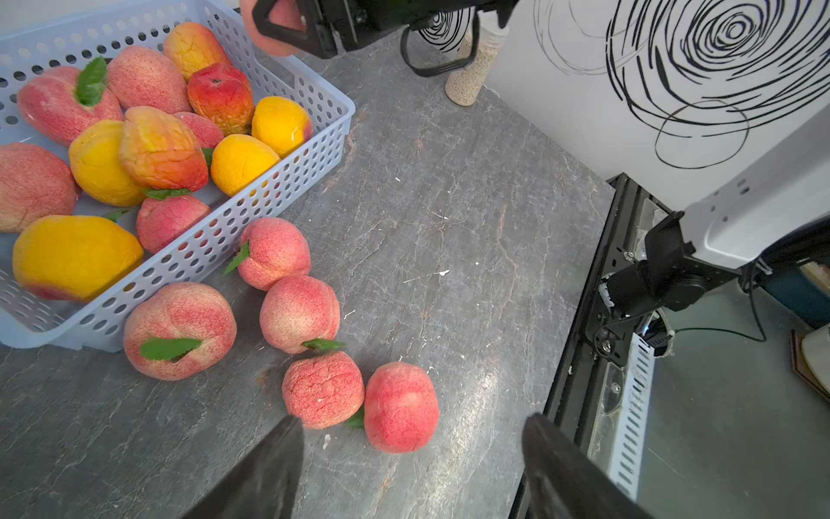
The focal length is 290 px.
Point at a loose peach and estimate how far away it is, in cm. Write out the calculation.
Pixel: (298, 312)
Edge pixels: (284, 277), (310, 340)
Apparent span = √((310 − 284)² + (340 − 277)²) = 68 px
True span ≈ 5.8 cm
Depth = focal length × true span ÷ apparent span = 290 × 5.8 ÷ 68 = 24.7 cm
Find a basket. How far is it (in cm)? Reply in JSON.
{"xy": [278, 184], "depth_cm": 31.2}
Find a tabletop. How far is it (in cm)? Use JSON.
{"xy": [449, 202], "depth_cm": 44.5}
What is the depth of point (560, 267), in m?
0.456
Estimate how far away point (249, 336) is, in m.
0.291
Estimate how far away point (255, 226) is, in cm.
27.8
